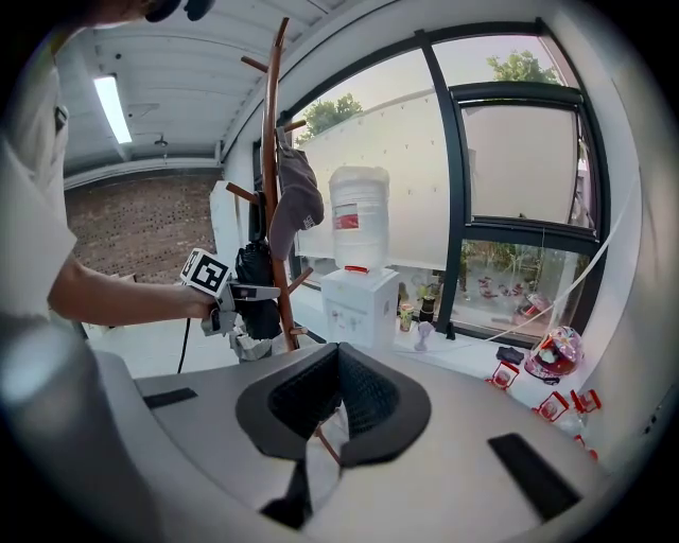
1. Tell me the distance from the viewpoint to the grey cap.
around 30.6 cm
